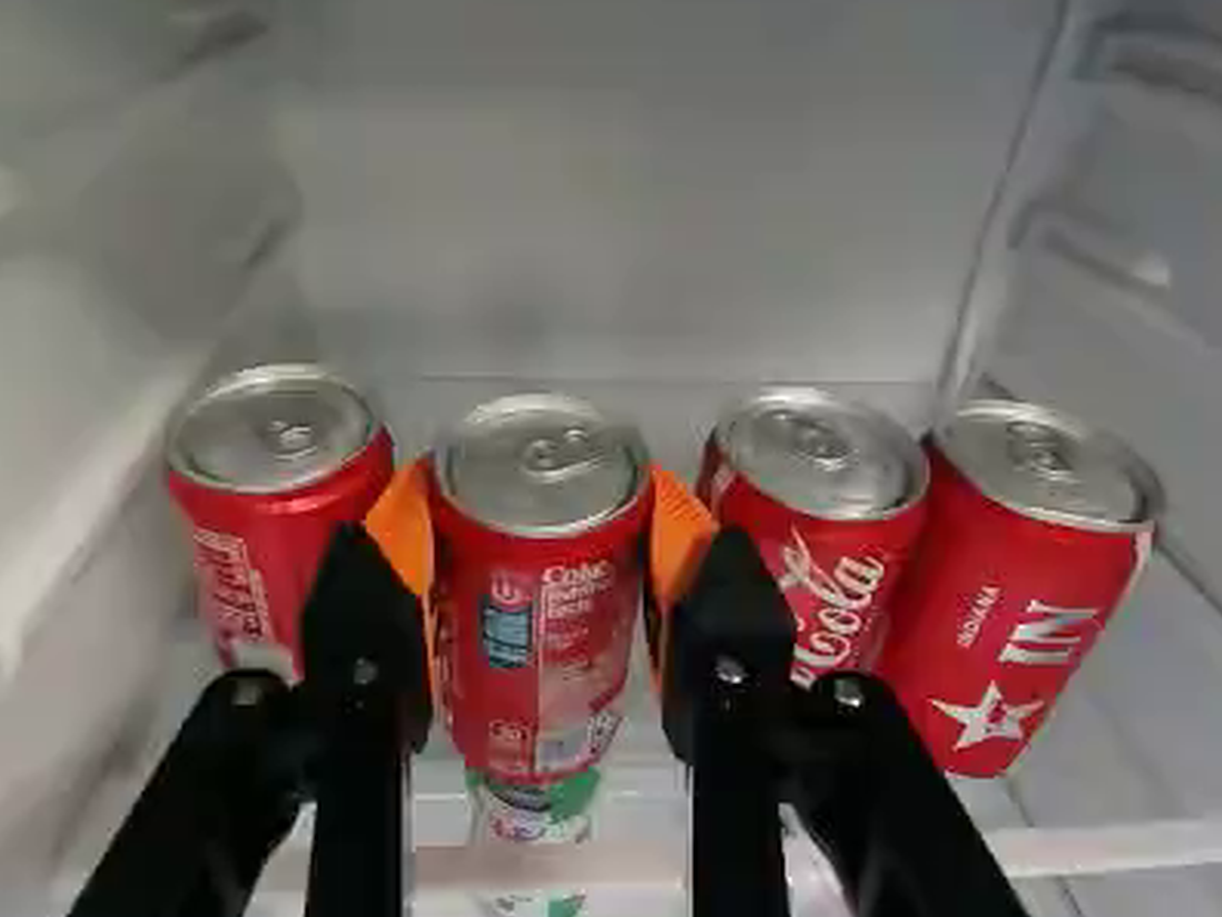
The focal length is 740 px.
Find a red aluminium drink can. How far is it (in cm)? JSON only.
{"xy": [811, 472], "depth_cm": 18.2}
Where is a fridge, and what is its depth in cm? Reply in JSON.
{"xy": [72, 16], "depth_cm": 18.5}
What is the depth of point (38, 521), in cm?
17.7
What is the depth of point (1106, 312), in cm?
33.4
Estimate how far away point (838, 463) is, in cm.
18.5
